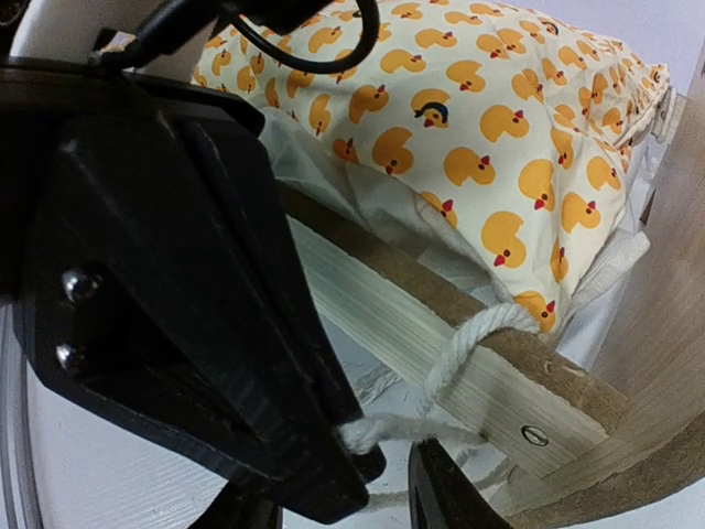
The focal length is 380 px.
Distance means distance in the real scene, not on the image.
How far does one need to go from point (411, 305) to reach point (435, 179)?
0.040m

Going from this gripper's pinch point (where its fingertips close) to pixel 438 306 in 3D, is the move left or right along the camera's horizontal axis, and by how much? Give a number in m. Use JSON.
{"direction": "right", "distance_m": 0.026}

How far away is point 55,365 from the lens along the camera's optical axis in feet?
0.199

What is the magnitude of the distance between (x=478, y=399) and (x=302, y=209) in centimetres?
9.0

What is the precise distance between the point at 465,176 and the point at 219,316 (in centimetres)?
8.9

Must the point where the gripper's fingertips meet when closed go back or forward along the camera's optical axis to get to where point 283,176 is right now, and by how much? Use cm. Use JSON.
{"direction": "forward", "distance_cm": 5.7}

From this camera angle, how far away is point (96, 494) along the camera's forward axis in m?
0.172

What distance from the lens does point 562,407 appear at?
84mm

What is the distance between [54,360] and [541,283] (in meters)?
0.127

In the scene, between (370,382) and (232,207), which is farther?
(370,382)

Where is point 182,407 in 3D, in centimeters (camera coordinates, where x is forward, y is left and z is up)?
(6.6, 3.2, -2.8)

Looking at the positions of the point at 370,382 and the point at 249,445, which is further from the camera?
the point at 370,382

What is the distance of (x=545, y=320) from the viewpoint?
10.1 cm

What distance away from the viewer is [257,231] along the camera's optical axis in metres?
0.067

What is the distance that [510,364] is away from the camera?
0.300 ft

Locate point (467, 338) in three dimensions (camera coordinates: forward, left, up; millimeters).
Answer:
(98, -33, -20)

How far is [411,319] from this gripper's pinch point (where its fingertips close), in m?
0.044

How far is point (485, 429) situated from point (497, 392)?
0.021 meters

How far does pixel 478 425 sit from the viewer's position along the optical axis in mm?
113

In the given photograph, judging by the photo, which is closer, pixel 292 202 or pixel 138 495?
pixel 292 202

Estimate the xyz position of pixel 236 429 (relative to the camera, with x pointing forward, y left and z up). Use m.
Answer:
(0.065, 0.020, -0.031)

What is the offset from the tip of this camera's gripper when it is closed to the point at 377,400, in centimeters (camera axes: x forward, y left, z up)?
(11.9, -1.8, -2.8)

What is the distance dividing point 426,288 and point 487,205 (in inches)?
1.25

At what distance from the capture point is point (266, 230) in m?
0.069

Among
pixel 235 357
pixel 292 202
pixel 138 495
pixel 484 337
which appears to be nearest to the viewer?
pixel 235 357

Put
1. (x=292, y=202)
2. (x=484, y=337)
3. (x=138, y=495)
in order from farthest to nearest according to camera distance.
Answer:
(x=138, y=495), (x=292, y=202), (x=484, y=337)

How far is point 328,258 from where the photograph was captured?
0.426 feet
